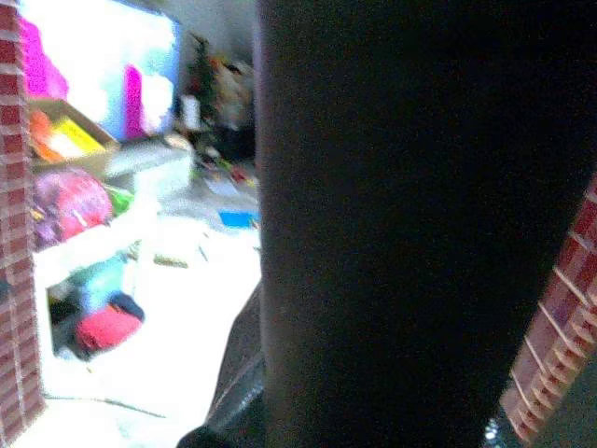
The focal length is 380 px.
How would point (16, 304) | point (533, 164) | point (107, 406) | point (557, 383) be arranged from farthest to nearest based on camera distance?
point (107, 406) > point (16, 304) > point (557, 383) > point (533, 164)

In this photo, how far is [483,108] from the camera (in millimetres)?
60

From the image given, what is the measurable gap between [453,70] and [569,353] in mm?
507

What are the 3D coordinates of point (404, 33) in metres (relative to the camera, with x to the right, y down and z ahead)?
(0.017, -0.030, 0.061)

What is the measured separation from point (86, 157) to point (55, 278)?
37.1cm

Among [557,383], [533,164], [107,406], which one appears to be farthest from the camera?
[107,406]

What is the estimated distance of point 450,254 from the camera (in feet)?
0.212

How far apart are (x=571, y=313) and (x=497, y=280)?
1.635ft

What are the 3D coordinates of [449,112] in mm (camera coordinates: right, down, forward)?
(24, -18, 61)

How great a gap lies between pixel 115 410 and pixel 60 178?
24.08 inches

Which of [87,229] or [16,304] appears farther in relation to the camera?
[87,229]

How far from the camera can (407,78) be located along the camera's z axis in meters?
0.062

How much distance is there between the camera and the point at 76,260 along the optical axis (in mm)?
984

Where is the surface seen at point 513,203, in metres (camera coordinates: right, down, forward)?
(0.036, -0.003, 0.063)

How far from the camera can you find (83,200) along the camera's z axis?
38.94 inches

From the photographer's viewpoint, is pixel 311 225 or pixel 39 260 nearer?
pixel 311 225

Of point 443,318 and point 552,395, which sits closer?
point 443,318

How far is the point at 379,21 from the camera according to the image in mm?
60

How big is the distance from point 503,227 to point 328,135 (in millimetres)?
33

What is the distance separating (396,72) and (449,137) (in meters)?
0.014

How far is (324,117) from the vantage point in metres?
0.063

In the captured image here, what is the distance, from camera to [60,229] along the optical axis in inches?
36.68

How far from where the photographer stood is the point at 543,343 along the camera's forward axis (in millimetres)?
489
